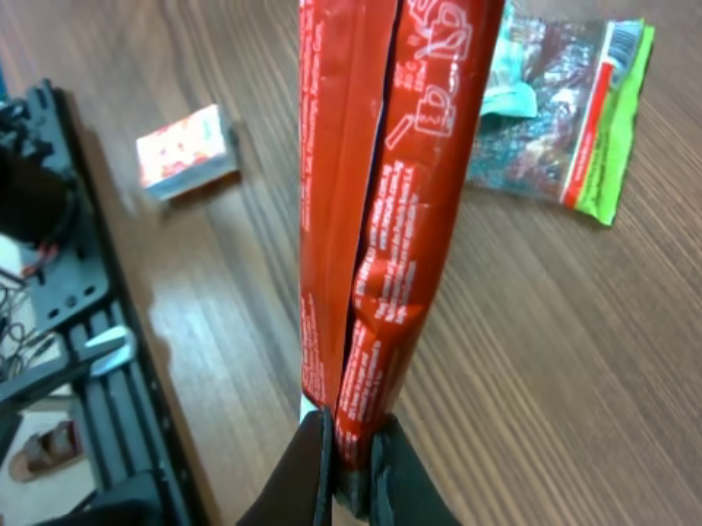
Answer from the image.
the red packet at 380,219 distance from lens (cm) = 6.8
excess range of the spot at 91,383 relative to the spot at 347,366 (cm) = 27.1
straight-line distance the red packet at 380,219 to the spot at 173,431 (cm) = 32.4
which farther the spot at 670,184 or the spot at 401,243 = spot at 670,184
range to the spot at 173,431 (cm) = 33.6
